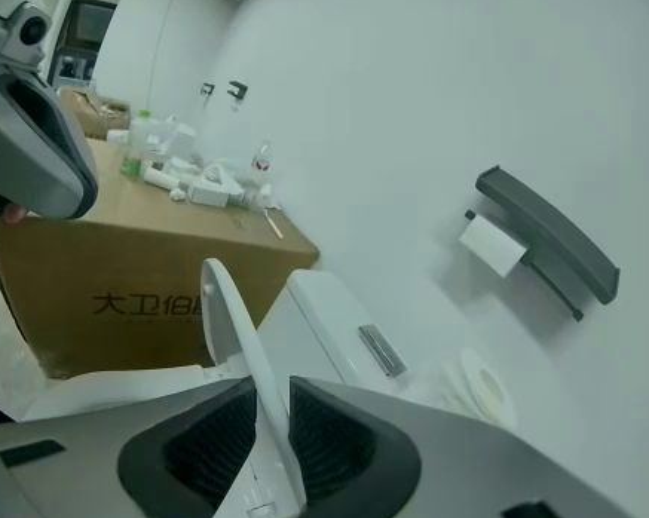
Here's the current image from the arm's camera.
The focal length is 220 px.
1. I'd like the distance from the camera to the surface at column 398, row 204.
In this image, the depth of the surface at column 398, row 204 is roughly 551 mm.
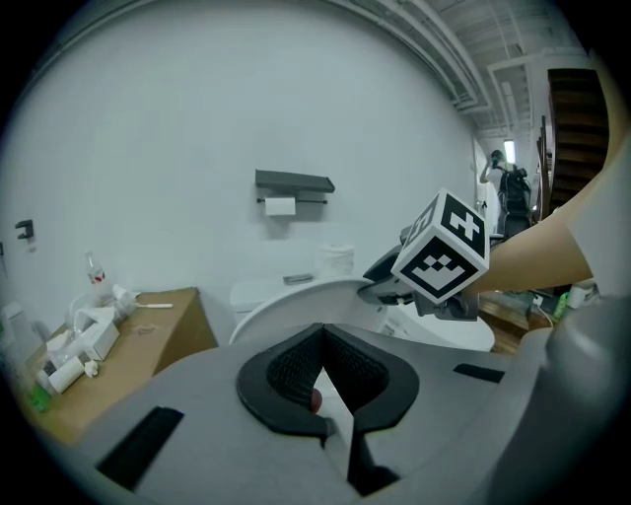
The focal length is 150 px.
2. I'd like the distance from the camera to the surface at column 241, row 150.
In this image, the depth of the surface at column 241, row 150 is roughly 445 mm.
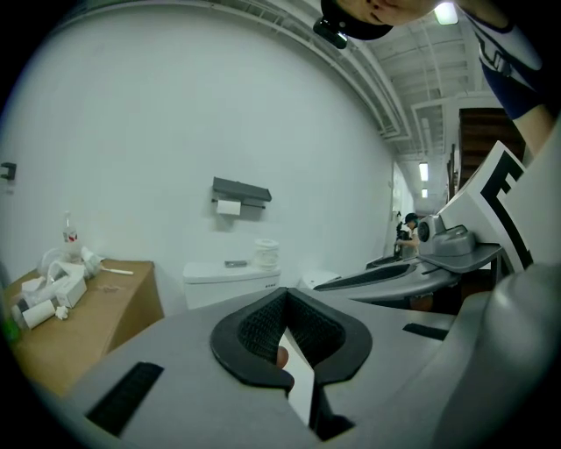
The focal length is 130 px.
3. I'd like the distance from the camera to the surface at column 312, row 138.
In this image, the depth of the surface at column 312, row 138 is roughly 883 mm.
